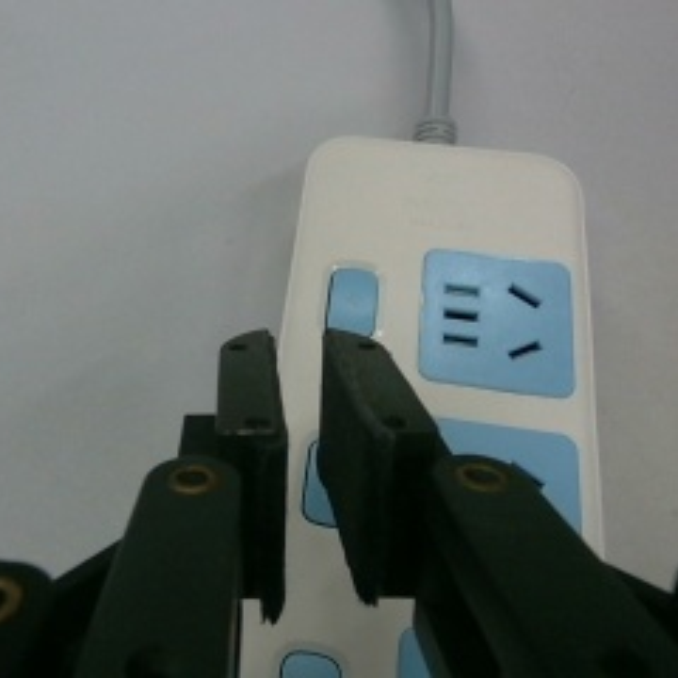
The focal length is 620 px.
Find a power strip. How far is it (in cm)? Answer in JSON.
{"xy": [436, 266], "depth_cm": 14.6}
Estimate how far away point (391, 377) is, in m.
0.09
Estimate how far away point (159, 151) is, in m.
0.20
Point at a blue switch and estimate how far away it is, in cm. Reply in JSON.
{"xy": [363, 314], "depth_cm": 14.3}
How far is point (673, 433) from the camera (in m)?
0.16
